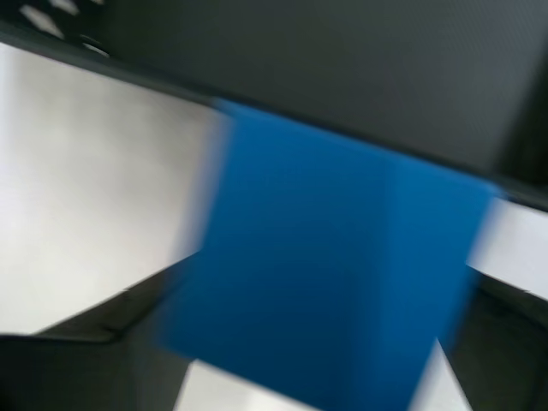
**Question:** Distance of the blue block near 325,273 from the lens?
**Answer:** Approx. 2.5 in.

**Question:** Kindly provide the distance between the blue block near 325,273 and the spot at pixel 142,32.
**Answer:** Approx. 5.4 in.

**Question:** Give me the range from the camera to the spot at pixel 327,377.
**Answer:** Approx. 2.5 in.

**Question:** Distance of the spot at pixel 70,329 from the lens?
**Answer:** Approx. 2.2 in.

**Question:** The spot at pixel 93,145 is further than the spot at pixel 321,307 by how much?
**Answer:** Approx. 3.3 in.

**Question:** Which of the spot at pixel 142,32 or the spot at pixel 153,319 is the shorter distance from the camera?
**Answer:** The spot at pixel 153,319.

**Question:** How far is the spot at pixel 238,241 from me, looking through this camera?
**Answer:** Approx. 2.5 in.

